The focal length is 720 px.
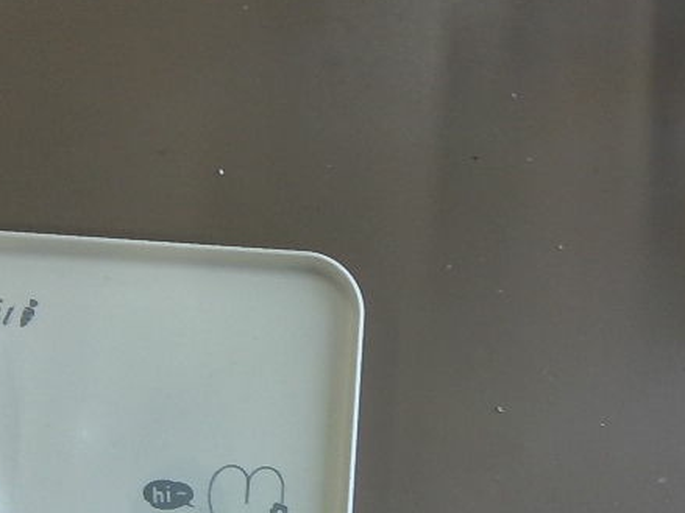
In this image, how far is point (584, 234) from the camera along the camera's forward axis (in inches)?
16.07

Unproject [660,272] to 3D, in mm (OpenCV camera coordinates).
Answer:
(179, 9, 403)

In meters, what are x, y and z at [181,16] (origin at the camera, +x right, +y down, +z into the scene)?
(-0.096, -0.143, 0.440)

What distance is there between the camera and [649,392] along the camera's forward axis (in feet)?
1.29

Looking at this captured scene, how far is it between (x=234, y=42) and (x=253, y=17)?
1.9cm

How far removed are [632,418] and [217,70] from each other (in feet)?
1.01

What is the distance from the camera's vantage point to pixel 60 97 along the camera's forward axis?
0.43 m

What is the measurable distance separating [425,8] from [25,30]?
0.24 metres

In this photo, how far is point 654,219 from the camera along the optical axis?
408 mm

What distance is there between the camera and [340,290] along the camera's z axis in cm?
40.8

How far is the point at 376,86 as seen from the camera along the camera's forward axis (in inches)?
16.85

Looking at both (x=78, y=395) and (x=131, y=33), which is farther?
(x=131, y=33)

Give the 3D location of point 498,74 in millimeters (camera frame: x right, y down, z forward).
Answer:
(91, -106, 426)

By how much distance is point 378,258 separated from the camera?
0.41m

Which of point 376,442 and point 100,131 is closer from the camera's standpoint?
point 376,442

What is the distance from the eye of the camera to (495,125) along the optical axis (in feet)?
1.38

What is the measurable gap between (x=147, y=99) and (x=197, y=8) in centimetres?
6.2

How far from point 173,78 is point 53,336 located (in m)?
0.17

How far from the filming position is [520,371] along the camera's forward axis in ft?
1.30

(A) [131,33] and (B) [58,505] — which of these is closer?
(B) [58,505]

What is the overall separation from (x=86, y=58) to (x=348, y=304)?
215 millimetres
